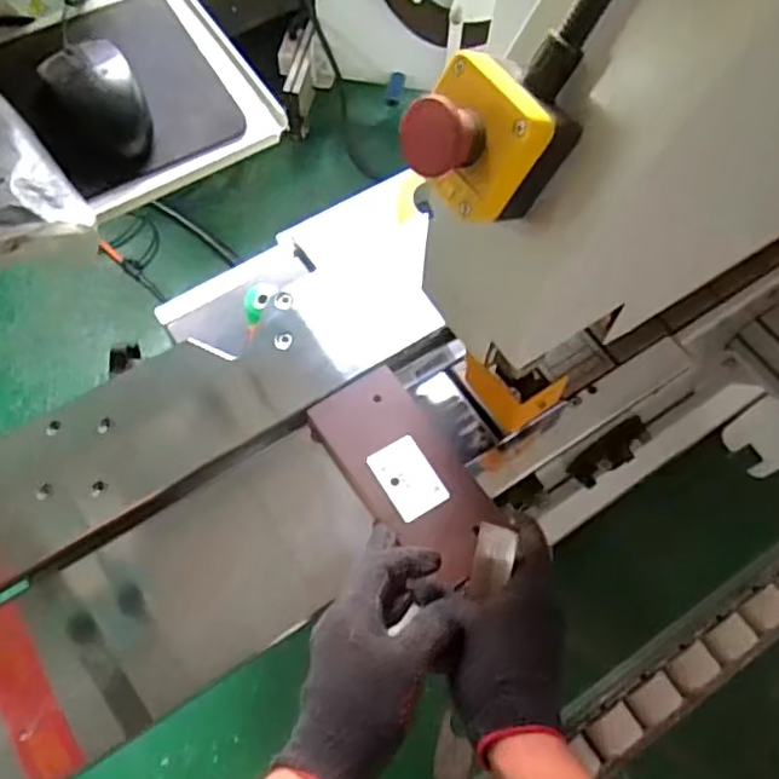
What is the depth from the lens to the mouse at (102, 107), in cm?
53.7
